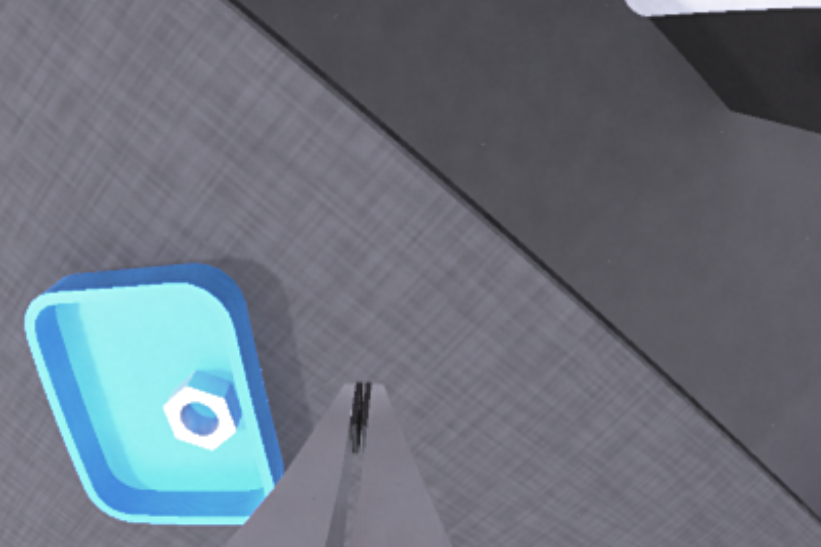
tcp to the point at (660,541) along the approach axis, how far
5.8in.
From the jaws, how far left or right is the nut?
3.7in to the left.
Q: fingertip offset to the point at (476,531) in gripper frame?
2.0in to the right, 7.1in down, 5.7in forward.
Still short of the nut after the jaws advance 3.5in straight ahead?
Yes.
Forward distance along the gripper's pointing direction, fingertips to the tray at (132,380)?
5.4in.
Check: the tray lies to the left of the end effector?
Yes.
